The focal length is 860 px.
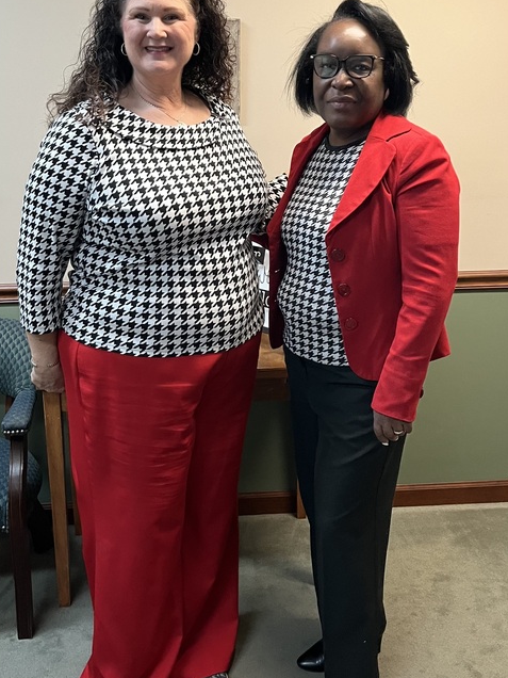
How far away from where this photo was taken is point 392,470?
6.10 ft

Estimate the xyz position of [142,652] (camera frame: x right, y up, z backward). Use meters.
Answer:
(-0.25, -0.71, -2.02)

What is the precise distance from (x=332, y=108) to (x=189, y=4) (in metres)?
0.39

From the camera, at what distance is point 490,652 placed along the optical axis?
224 cm

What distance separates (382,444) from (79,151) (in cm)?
86

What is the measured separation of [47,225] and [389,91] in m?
0.76

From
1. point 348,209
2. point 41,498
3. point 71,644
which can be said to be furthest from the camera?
point 41,498

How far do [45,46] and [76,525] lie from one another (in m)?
1.48

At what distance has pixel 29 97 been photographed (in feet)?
8.23

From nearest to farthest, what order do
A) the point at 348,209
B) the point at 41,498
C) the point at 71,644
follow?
the point at 348,209
the point at 71,644
the point at 41,498

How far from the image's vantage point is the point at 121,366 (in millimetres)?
1805

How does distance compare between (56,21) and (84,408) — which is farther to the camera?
(56,21)

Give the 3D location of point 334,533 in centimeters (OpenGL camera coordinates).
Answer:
(17, -41, -185)

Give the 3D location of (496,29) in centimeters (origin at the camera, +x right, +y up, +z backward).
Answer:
(75, 96, -257)

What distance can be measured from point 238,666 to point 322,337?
0.93 meters

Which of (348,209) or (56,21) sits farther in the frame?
(56,21)

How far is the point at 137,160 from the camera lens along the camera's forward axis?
1.71 meters

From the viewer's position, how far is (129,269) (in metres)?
1.76

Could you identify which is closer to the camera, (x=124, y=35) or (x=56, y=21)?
(x=124, y=35)

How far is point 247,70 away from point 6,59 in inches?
27.9

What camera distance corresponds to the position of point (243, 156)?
1872 mm

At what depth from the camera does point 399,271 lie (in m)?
1.71

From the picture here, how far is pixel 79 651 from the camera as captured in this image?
2.28 metres
